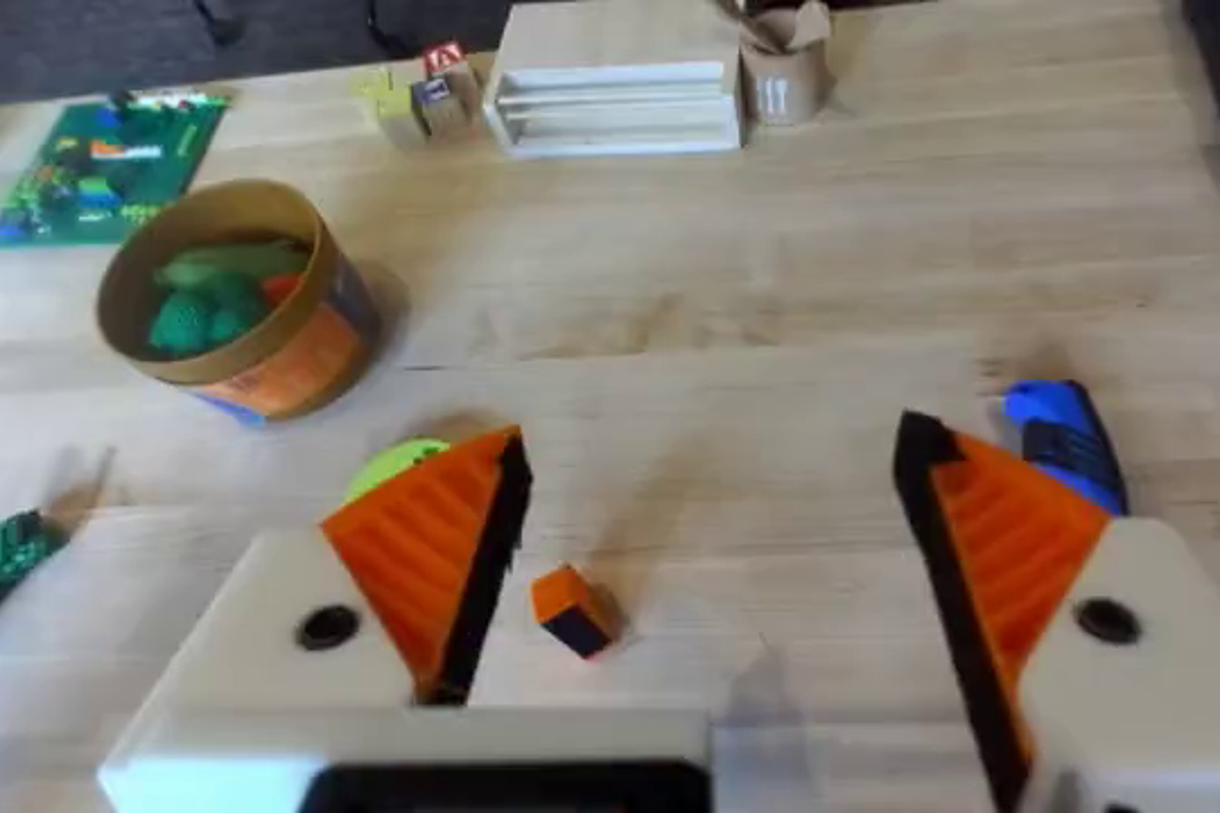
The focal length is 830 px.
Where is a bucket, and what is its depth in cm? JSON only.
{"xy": [285, 369], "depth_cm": 49.8}
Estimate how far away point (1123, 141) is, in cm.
57.0
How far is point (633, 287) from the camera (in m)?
0.566
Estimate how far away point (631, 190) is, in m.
0.611
